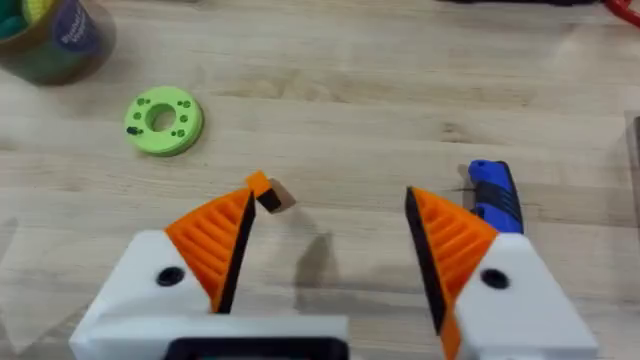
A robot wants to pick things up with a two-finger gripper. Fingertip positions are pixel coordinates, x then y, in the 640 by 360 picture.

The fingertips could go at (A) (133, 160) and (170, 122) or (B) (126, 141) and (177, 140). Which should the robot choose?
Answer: A

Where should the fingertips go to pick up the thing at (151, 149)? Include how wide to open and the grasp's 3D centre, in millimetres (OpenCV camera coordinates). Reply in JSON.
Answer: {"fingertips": [[157, 170], [172, 119]], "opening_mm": 68, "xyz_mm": [-196, -38, 450]}

